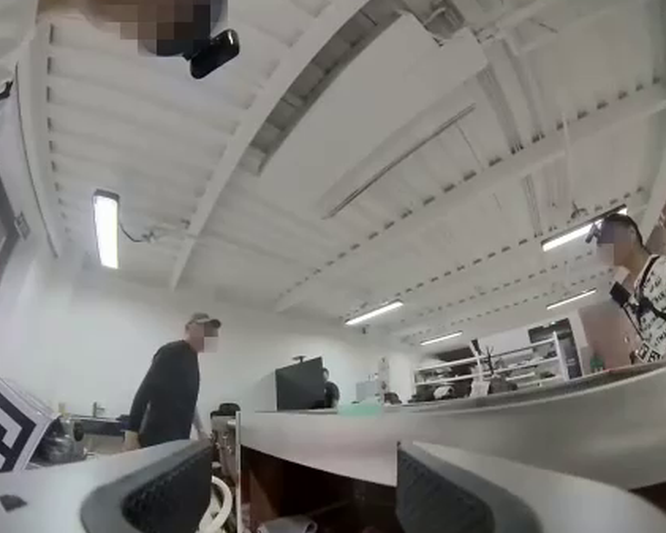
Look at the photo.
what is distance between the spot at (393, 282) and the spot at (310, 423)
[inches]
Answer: 151.7 in
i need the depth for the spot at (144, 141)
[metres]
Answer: 1.508 m
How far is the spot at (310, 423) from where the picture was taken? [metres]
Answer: 0.293 m
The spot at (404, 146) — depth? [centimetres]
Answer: 162.0 cm
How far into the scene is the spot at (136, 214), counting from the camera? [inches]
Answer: 81.2 in
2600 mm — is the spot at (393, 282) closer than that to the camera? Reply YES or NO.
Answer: NO
